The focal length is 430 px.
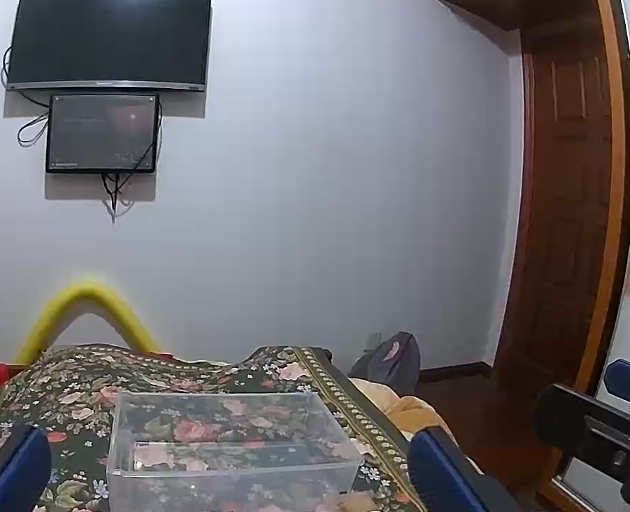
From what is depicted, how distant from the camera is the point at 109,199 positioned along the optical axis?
4.644ft

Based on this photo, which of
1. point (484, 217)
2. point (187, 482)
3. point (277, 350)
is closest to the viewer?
point (187, 482)

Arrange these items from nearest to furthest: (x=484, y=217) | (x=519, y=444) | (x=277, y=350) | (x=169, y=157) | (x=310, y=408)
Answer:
(x=310, y=408)
(x=277, y=350)
(x=169, y=157)
(x=519, y=444)
(x=484, y=217)

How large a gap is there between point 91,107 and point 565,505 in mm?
2105

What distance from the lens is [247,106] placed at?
5.194 ft

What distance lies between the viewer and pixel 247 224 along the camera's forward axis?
1655 mm

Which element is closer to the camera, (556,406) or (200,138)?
(556,406)

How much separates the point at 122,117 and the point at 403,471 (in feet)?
4.457

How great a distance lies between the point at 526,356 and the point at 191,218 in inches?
71.33

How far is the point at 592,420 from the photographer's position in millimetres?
112

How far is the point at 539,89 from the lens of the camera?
202.6 cm

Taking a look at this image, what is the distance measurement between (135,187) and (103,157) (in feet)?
0.571

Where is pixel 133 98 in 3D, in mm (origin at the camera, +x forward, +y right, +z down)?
(1324, -600, -564)

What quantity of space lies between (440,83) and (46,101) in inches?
68.64

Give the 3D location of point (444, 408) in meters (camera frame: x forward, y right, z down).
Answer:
(1.961, 0.662, 0.719)

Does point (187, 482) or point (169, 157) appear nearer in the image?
point (187, 482)

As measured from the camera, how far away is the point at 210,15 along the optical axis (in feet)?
4.580

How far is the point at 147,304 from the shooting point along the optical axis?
153.0 cm

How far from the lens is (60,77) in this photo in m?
1.205

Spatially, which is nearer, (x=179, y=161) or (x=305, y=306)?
(x=179, y=161)

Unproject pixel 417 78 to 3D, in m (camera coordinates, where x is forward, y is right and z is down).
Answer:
(1.893, 0.511, -0.841)

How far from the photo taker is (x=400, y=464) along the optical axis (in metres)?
0.501

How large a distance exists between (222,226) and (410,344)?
0.930m
